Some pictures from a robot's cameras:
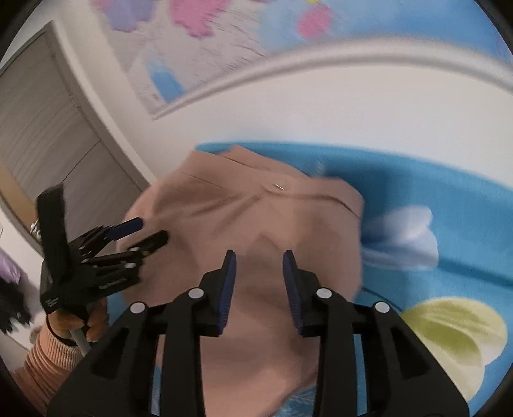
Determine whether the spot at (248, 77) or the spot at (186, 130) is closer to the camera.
the spot at (248, 77)
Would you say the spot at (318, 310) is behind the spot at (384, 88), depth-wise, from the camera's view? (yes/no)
no
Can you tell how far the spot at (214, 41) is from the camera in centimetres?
17.7 centimetres
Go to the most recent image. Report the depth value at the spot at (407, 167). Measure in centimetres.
14.0 centimetres
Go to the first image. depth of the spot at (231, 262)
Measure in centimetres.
10.5 centimetres
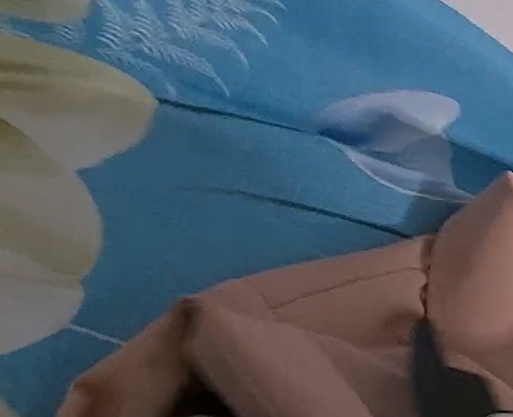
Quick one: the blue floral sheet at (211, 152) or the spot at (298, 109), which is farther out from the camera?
the spot at (298, 109)
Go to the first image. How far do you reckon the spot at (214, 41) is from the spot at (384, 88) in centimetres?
19.8 centimetres
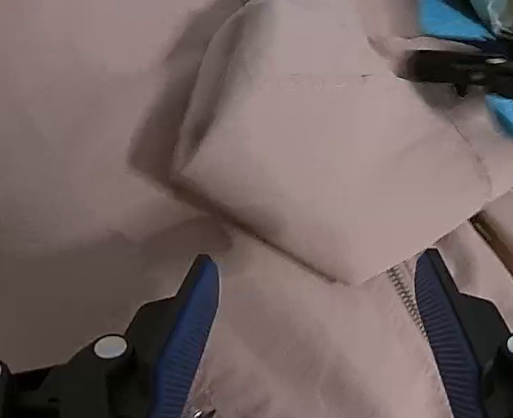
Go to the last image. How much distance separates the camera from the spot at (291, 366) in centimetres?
16.8 centimetres
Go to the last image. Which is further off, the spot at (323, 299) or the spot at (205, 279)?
the spot at (323, 299)
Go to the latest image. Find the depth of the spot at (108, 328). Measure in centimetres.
14.7 centimetres
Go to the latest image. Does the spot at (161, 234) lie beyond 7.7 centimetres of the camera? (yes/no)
yes
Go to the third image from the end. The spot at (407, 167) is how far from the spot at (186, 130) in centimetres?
41.1 centimetres
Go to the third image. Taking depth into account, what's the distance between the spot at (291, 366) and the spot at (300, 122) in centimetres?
9.9 centimetres
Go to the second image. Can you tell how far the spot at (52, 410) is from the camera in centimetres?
13.7 centimetres
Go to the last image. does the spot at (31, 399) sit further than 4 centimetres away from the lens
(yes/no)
yes
